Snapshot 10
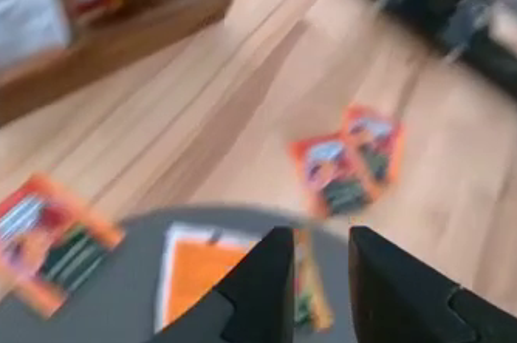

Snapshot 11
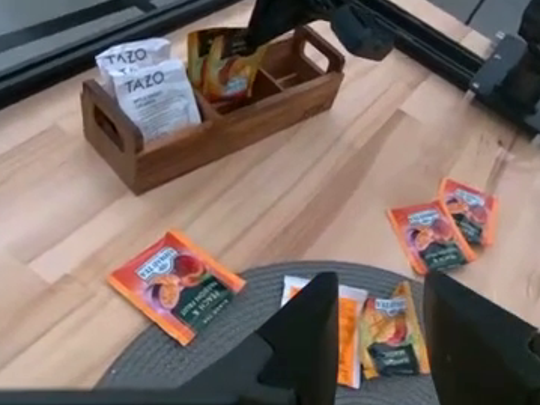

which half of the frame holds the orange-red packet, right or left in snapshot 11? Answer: left
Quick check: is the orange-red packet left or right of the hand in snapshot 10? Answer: left
